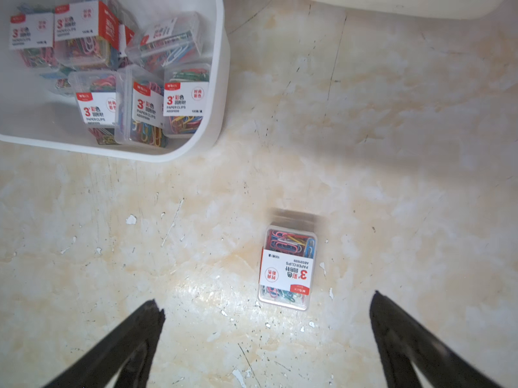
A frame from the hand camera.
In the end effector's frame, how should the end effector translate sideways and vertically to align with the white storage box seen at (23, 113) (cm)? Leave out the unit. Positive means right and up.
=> [-27.0, 4.8]
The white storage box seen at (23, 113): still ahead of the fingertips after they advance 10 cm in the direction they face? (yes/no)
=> yes
